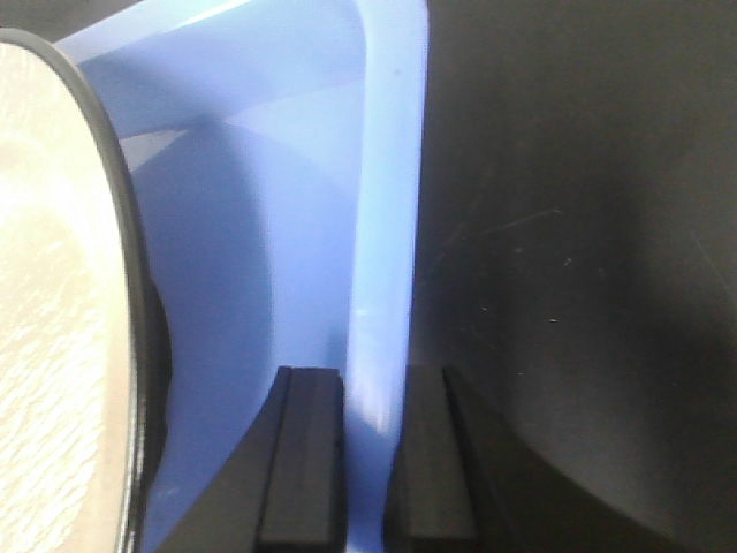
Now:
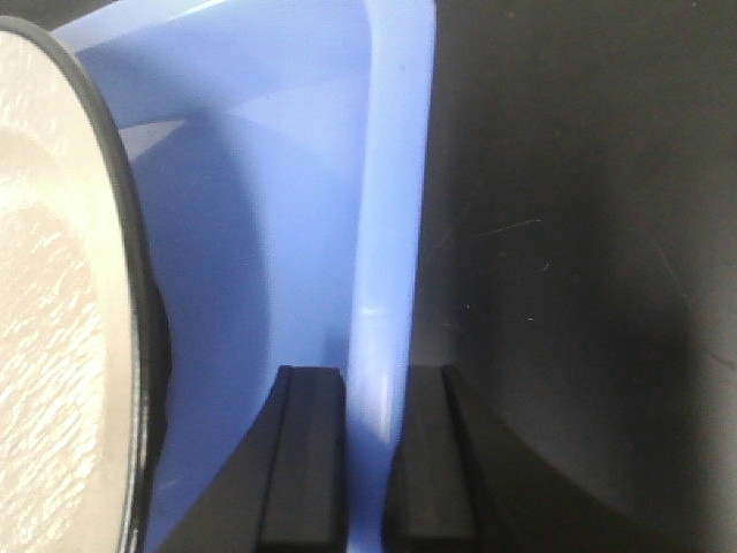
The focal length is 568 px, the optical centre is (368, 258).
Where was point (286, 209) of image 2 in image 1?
[274, 209]
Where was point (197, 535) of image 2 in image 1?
on the gripper
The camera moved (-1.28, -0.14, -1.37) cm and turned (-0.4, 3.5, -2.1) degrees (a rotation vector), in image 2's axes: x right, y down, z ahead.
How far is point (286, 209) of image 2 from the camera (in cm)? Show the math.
Match in image 1: (274, 209)
Lens distortion: small
With the camera's turn undone = (274, 209) rotated by (0.4, -3.5, 2.1) degrees = (240, 200)
Disparity in x = 240 − 286 = -46 px
Pixels from centre = 240 − 368 = -128 px
Depth = (focal length × move right − pixels from centre × move ahead) / disparity = (568 × (-1.28) − (-128) × (-1.37)) / (-46) = (-727.04 − 175.36) / (-46) = -902.4 / (-46) = 19.6 cm
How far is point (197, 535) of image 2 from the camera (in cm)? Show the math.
Match in image 1: it moves with the camera, so can't triangulate
Estimated depth ≈ 6.6 cm
